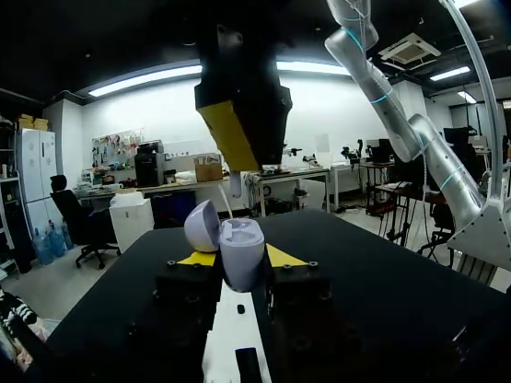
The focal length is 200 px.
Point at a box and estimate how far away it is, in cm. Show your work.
Location: (208, 164)
Edge pixels: (206, 154), (210, 180)
Span in the image = sqrt((210 - 206)^2 + (180 - 154)^2) = 26 px
Actual span ≈ 34.2 cm
Depth = focal length * actual span / span in the image = 200 * 34.2 / 26 = 263.1 cm
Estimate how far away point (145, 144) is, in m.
2.582
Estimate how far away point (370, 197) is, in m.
2.908
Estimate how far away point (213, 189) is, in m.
3.135
